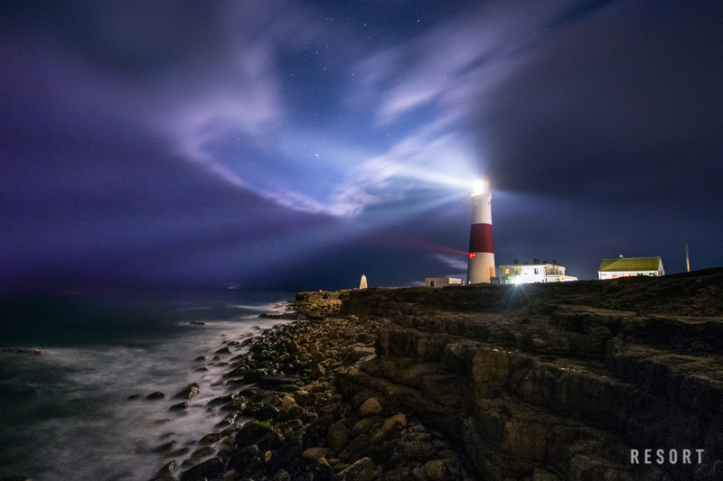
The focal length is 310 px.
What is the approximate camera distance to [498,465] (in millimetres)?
5242

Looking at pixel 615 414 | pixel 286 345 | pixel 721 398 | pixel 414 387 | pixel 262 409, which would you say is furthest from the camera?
pixel 286 345

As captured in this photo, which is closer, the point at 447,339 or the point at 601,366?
the point at 601,366

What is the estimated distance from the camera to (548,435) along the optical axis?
5031 millimetres

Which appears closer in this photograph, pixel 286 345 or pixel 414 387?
pixel 414 387

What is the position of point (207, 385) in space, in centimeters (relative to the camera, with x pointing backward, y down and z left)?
(-1510, 711, 753)

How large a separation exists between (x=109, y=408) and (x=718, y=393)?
722 inches

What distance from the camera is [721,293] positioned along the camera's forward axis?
6129mm

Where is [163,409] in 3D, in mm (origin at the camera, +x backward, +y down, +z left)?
(-12438, 6800, 7982)

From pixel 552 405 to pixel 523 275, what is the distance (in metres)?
34.4

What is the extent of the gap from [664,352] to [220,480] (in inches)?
354

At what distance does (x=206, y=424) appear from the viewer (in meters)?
10.6

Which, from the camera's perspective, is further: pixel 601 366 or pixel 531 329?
pixel 531 329

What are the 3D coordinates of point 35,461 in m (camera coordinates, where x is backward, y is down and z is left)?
(-9.27, 6.64, 9.77)

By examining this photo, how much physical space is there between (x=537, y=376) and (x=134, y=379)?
2048 centimetres

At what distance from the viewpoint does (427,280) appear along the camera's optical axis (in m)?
47.8

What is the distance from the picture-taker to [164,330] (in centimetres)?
3797

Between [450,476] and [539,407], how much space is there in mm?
2113

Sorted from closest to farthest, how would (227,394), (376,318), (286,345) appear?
(227,394) → (286,345) → (376,318)

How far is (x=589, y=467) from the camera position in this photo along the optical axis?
4.18m

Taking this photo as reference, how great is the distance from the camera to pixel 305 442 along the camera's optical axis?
7.77 metres

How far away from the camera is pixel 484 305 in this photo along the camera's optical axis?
11.2 meters

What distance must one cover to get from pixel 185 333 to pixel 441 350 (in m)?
35.8
